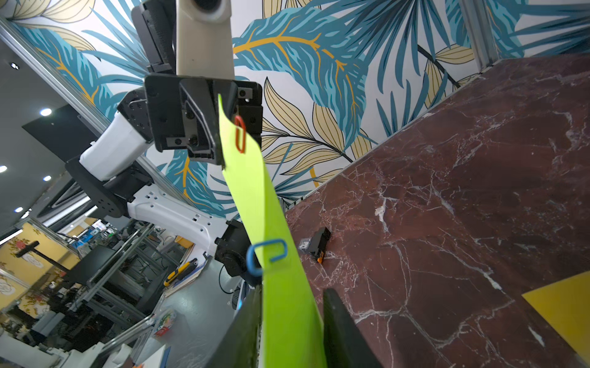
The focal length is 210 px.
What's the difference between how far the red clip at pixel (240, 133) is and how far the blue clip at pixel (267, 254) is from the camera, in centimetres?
2.7 centimetres
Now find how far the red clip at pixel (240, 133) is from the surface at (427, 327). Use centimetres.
30.3 centimetres
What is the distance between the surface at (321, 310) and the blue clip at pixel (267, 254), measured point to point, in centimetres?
33.2 centimetres
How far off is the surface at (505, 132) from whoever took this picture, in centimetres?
36.9 centimetres
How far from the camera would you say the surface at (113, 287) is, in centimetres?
189.6 centimetres
